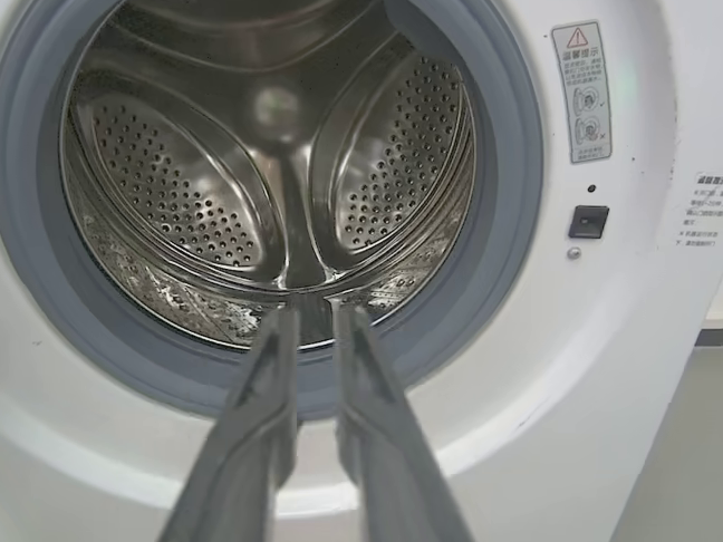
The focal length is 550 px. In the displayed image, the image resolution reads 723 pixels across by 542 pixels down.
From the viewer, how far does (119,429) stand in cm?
41.0

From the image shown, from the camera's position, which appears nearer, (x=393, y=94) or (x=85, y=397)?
(x=85, y=397)

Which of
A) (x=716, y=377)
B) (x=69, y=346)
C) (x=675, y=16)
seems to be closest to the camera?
(x=675, y=16)

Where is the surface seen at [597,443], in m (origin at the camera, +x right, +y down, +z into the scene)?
(0.186, 0.137, 0.442)

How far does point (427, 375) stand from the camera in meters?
0.417

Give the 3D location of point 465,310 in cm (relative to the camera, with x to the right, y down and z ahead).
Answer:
(7.3, 2.9, 39.6)

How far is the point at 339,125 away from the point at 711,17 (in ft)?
1.512

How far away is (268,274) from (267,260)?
0.023 metres

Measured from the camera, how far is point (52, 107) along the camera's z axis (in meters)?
0.316

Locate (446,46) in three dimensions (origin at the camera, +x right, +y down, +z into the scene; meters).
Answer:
(0.052, -0.138, 0.346)

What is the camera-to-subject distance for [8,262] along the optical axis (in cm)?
34.5

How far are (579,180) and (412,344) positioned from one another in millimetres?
160

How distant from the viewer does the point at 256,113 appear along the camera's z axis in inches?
27.19

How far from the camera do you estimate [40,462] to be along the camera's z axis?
39.1cm

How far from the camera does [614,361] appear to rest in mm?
405

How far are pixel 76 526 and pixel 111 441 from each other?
0.084 meters

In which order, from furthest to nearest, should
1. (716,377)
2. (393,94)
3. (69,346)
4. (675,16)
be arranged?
(716,377)
(393,94)
(69,346)
(675,16)

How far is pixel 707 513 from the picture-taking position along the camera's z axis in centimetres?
77.4

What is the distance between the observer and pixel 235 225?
761mm

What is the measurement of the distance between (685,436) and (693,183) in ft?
2.401

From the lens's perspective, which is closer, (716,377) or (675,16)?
(675,16)

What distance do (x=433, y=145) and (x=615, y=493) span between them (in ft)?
1.522

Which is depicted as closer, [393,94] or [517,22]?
[517,22]
